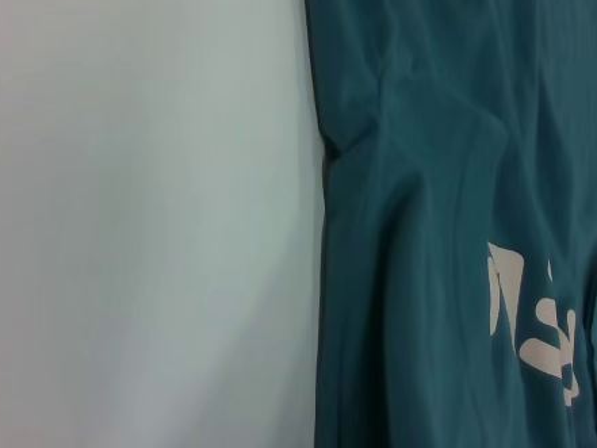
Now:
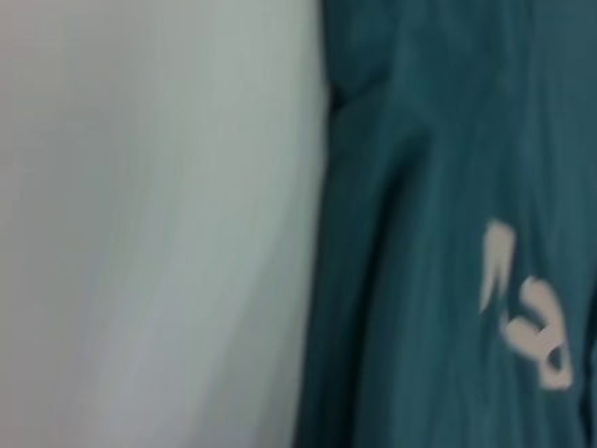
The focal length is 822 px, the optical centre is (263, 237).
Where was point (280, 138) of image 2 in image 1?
[281, 193]
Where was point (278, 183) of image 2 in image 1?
[281, 233]
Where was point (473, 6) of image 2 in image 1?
[461, 51]
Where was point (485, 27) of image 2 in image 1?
[474, 69]
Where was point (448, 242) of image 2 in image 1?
[452, 273]
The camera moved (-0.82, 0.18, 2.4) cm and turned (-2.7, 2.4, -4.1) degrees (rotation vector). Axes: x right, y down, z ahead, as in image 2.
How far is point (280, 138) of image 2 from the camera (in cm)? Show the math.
Match in image 1: (281, 193)
Lens distortion: small
With the camera's turn undone = (281, 193) rotated by (2.7, -2.4, 4.1) degrees = (251, 154)
Parallax in x = 251 - 280 = -29 px
Pixels from centre = 251 - 263 = -12 px
Depth = (focal length * move right - pixels from centre * move ahead) / parallax = (822 * (-0.82) - (-12) * 2.4) / (-29) = (-674.04 - (-28.8)) / (-29) = -645.24 / (-29) = 22.2 cm
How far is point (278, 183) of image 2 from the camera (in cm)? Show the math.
Match in image 1: (281, 233)
Lens distortion: small
With the camera's turn undone = (281, 233) rotated by (2.7, -2.4, 4.1) degrees = (248, 194)
Parallax in x = 248 - 278 = -30 px
Pixels from centre = 248 - 263 = -15 px
Depth = (focal length * move right - pixels from centre * move ahead) / parallax = (822 * (-0.82) - (-15) * 2.4) / (-30) = (-674.04 - (-36)) / (-30) = -638.04 / (-30) = 21.3 cm
